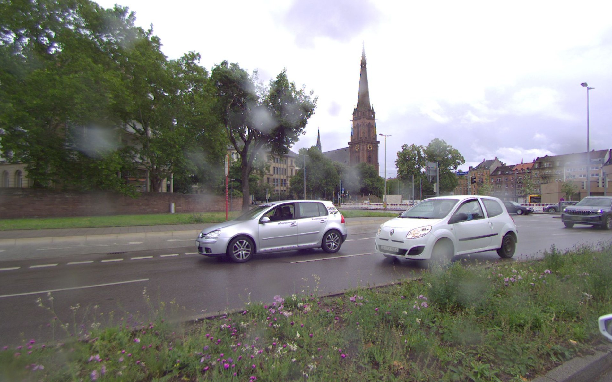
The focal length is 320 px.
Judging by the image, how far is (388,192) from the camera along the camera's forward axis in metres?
65.9

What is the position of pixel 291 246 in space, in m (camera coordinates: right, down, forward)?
(-0.38, 1.36, 8.09)

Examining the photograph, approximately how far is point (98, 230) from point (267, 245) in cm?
892

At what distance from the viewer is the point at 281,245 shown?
316 inches

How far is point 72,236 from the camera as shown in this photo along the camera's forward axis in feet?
38.5

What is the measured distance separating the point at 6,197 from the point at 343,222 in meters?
28.4

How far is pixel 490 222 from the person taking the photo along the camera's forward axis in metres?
7.26

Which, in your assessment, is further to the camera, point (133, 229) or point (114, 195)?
point (114, 195)

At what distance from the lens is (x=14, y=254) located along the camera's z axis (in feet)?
29.3

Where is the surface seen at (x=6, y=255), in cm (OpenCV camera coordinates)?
(-829, 171, 878)

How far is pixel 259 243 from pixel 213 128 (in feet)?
97.1

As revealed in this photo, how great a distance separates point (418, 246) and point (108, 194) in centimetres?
3218

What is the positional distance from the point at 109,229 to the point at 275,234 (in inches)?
353

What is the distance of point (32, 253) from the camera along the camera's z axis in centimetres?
912

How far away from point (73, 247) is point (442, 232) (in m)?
10.7

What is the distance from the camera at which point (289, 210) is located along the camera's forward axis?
9.65m

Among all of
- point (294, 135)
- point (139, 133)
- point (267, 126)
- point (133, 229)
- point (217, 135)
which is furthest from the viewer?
point (139, 133)

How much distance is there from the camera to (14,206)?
80.9 feet

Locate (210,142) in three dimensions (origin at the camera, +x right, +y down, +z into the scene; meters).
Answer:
(-10.74, -5.23, 35.58)

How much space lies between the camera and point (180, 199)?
38.7 m

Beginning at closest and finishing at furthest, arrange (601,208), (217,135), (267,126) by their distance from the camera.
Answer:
(601,208), (267,126), (217,135)

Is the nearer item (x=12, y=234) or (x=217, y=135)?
(x=12, y=234)

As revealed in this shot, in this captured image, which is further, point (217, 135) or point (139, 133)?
point (139, 133)
